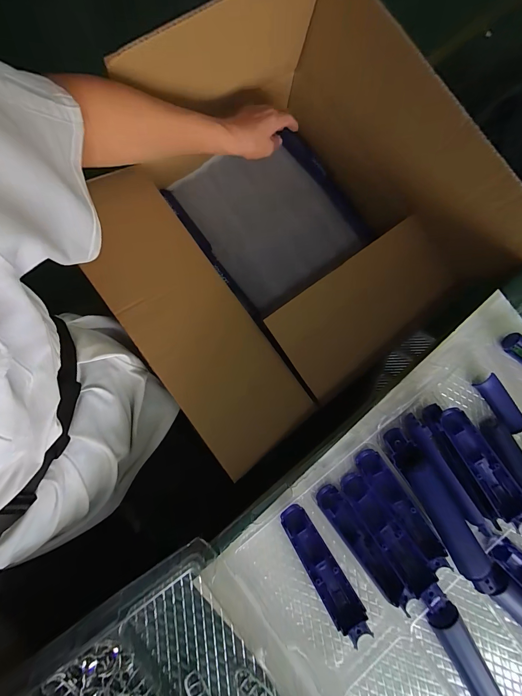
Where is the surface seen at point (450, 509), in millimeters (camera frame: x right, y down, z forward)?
(232, 197, 368)

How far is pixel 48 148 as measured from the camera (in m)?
0.245

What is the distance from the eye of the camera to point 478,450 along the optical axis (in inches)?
14.78

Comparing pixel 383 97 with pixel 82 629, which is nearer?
pixel 82 629

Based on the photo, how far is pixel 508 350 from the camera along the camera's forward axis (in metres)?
0.418

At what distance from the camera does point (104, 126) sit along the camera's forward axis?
0.344 metres

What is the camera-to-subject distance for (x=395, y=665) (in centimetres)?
37.4

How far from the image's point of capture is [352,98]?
21.45 inches

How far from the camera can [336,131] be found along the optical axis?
620 mm

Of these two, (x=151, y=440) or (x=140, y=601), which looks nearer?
(x=140, y=601)

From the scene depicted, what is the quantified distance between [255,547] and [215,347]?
28.7cm

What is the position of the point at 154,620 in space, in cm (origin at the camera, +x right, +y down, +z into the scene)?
(-12.0, 30.9, 34.0)

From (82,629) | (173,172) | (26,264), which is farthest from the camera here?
(173,172)

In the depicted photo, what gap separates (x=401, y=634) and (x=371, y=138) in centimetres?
78.0

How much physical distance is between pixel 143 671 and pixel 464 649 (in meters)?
0.384

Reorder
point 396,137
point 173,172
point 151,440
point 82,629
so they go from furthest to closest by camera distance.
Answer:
point 173,172 → point 396,137 → point 151,440 → point 82,629

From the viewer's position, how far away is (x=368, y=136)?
0.572m

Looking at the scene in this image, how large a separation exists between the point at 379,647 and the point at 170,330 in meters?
0.509

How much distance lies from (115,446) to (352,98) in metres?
0.704

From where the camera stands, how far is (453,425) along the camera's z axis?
374 millimetres

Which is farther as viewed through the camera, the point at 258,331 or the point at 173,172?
the point at 173,172

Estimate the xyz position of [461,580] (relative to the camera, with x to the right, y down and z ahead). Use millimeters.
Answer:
(264, 307, 396)

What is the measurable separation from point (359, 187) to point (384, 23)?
0.903ft
